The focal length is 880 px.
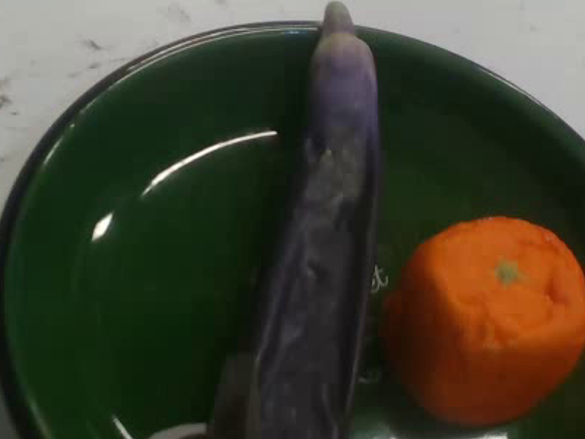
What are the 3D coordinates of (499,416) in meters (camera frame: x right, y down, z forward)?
(0.067, 0.064, 0.288)

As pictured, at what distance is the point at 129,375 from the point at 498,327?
117 millimetres

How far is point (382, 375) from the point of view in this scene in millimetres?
299

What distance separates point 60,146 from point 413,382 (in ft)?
0.46

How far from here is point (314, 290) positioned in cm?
27.0

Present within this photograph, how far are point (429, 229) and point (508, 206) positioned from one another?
0.111ft

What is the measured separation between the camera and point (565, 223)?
1.097 feet

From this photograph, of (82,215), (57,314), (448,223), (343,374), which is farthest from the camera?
(448,223)

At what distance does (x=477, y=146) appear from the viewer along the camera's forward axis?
1.151 ft

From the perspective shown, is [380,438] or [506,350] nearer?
[506,350]

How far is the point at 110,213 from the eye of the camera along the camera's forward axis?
31.1cm

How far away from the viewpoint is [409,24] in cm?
40.5

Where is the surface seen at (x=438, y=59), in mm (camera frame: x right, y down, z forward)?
(58, -64, 350)

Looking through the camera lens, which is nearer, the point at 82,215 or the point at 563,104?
the point at 82,215

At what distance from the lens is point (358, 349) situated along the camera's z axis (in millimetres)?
262

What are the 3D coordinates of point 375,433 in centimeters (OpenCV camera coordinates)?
(2.7, 7.0, 28.8)

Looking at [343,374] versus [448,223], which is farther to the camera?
[448,223]

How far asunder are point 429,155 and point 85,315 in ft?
0.49

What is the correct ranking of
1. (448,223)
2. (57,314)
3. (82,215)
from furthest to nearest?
(448,223), (82,215), (57,314)

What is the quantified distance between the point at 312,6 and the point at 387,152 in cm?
9.0

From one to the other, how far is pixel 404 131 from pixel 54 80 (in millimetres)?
141

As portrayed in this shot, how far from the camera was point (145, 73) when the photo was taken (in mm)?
320

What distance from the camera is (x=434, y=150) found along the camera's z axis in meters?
0.35
